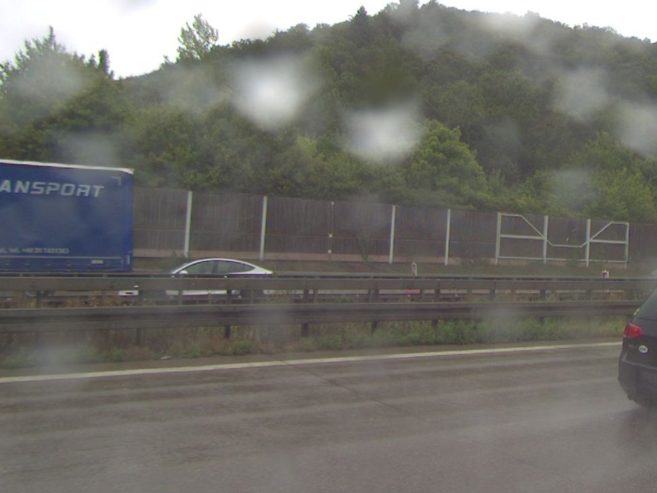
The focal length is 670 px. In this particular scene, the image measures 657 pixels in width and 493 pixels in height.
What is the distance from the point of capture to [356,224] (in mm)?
39647

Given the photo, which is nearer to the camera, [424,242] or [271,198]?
[271,198]

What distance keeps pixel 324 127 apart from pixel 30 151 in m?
27.3

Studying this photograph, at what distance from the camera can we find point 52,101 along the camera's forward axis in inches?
1308

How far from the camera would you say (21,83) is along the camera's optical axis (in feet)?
115

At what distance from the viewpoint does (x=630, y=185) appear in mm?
53382

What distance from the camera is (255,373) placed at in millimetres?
10816

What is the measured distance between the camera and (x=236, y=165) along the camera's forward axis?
36.0m

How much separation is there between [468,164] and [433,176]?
3954mm

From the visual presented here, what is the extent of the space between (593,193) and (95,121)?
35.0 meters

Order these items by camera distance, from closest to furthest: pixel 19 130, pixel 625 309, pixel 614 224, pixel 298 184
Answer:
pixel 625 309
pixel 19 130
pixel 298 184
pixel 614 224

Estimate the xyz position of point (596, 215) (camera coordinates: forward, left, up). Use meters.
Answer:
(47.26, -19.63, 2.20)

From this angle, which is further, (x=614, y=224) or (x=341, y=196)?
(x=614, y=224)

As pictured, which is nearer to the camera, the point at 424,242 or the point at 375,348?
the point at 375,348

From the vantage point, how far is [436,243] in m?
41.8

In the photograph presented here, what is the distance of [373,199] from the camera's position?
40094 millimetres

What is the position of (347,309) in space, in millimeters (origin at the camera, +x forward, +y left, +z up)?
(11601, -361, -1043)

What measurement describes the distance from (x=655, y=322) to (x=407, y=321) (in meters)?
8.25

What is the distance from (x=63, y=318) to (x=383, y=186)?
31.4 meters

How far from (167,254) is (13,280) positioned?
13.2 meters

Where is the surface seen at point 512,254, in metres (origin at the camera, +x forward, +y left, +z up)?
(44.24, -12.48, -0.52)

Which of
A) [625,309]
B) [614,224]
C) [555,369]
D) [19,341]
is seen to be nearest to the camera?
[625,309]

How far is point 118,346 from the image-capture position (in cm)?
982
